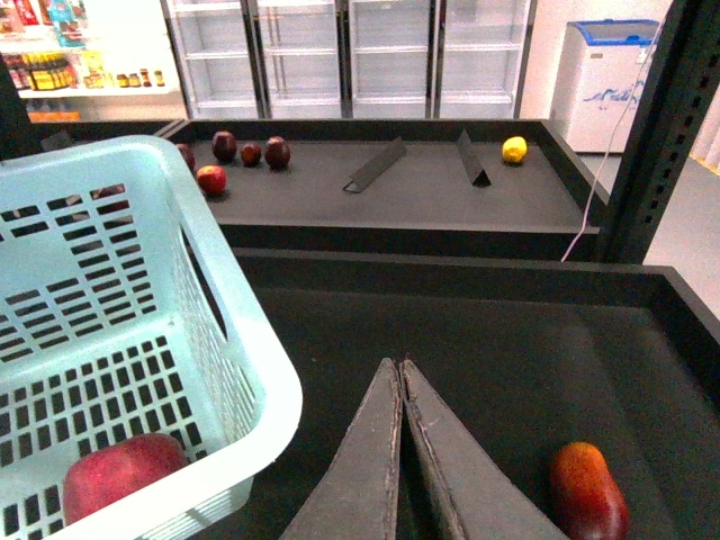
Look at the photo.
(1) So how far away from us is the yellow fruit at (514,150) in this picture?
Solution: 1.258 m
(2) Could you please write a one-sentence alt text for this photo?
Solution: A gripper reaches over a dark display surface with a pale basket and some fruit, with empty white shelves in the background.
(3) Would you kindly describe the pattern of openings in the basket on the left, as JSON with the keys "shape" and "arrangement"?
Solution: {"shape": "elongated slots", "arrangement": "repeating rows"}
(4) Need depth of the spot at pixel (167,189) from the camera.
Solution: 0.341 m
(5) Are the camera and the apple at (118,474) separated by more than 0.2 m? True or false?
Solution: true
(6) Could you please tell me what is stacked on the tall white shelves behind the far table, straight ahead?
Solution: Nothing; those shelves look empty.
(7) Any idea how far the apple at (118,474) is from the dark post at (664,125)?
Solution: 0.761 m
